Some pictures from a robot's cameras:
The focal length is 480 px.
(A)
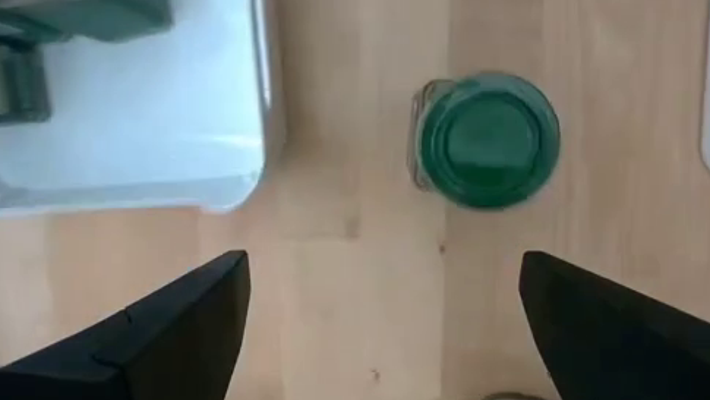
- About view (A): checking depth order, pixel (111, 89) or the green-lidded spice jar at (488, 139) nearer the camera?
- Should be the green-lidded spice jar at (488, 139).
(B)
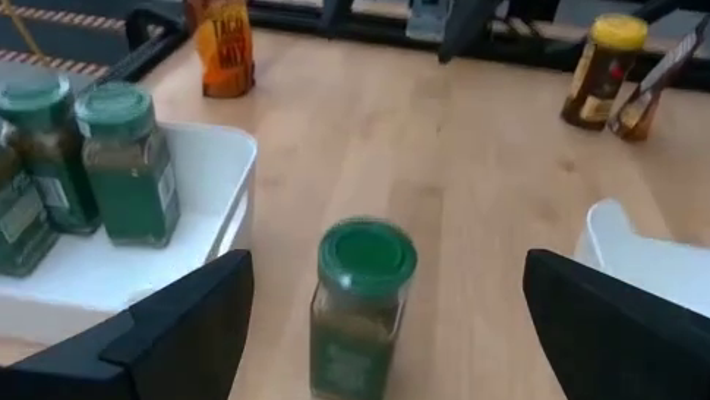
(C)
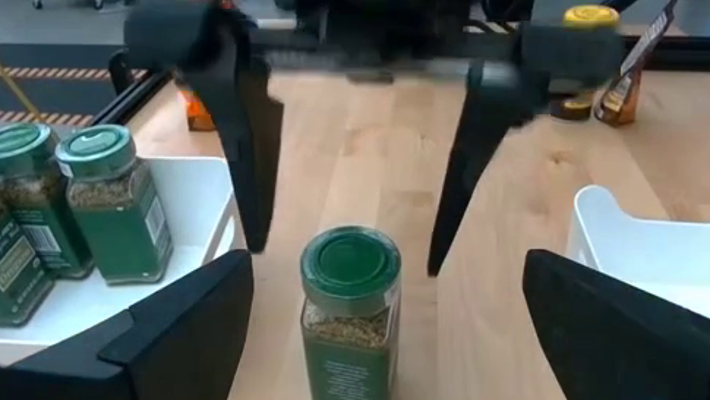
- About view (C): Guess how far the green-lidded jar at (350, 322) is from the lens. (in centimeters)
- Close to 20.7 centimeters.
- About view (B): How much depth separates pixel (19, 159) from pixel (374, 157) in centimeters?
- Pixel (374, 157) sits 16.0 centimeters further back.
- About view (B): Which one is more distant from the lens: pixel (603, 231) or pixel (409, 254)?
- Pixel (603, 231) is farther.
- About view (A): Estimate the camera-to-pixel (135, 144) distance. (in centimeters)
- It's roughly 26.6 centimeters from the lens.
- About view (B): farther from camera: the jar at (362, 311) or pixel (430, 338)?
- Pixel (430, 338) is further away.
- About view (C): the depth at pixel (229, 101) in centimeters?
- 18.1 centimeters or so.
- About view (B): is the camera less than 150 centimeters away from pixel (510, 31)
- yep
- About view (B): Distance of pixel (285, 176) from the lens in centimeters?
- Around 41.8 centimeters.
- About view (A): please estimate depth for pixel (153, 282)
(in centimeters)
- 28.1 centimeters from the camera.
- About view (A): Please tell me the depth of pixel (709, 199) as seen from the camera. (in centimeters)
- The camera is 25.1 centimeters from pixel (709, 199).
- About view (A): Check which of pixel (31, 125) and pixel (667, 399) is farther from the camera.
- I'd go with pixel (31, 125).
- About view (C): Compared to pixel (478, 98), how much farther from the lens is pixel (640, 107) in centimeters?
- Roughly 36.5 centimeters.
